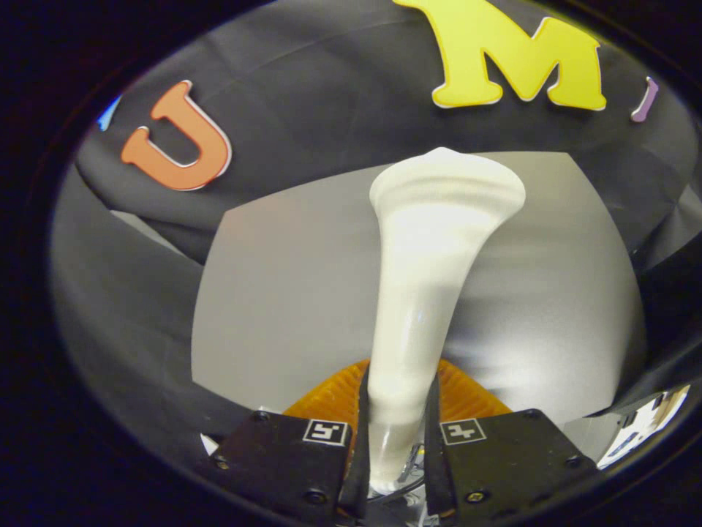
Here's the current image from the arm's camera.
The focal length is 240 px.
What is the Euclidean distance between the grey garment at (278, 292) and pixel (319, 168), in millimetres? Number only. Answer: 318
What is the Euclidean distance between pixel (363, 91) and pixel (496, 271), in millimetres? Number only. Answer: 334
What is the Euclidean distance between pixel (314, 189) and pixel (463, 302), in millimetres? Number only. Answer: 189
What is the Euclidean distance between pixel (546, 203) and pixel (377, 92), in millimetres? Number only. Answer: 293
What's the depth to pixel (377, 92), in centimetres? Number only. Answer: 25.5
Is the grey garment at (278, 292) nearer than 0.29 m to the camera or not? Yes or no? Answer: yes
